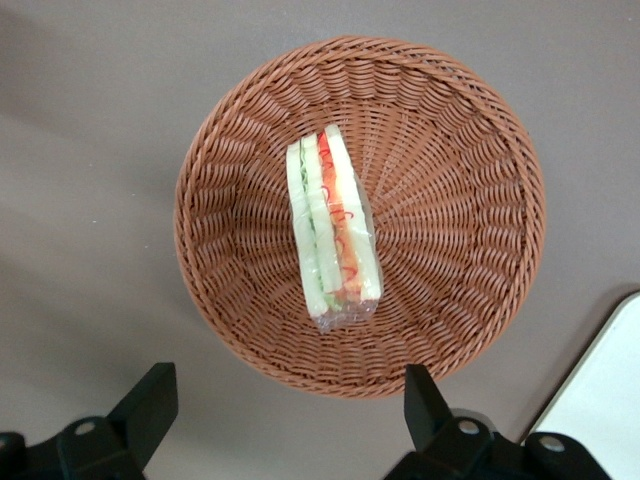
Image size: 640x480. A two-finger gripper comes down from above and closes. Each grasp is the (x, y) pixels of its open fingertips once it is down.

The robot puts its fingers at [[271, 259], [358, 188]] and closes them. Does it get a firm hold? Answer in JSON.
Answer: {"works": false, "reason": "slips"}

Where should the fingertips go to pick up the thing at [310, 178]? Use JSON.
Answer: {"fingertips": [[288, 278], [389, 236]]}

